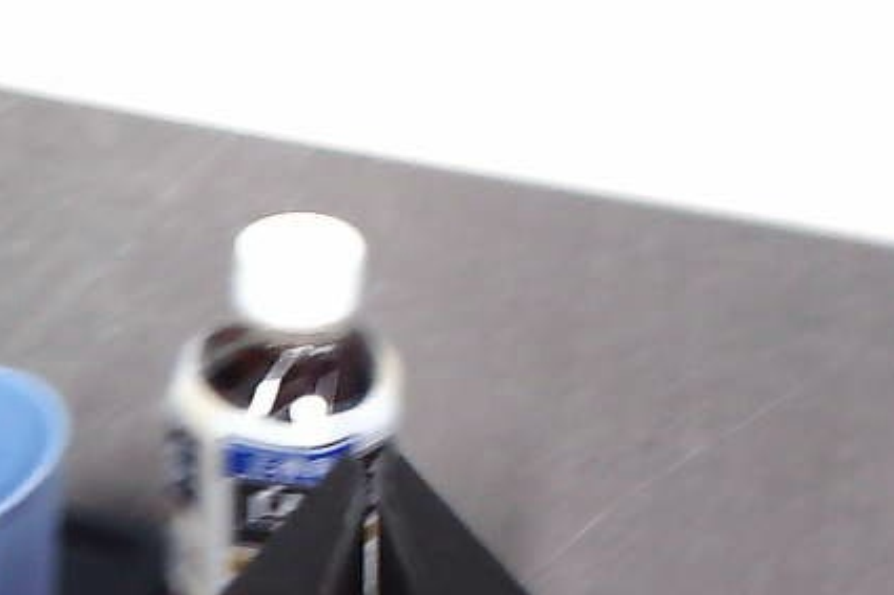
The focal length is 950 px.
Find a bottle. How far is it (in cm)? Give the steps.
Pixel: (287, 392)
Edges: (167, 413), (396, 413)
Span in the image = 396 − 167 = 229 px
True span ≈ 5.9 cm
Depth = focal length × true span / span in the image = 950 × 5.9 / 229 = 24.5 cm
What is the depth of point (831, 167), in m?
0.698
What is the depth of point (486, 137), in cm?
74.1
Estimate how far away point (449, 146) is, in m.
0.752
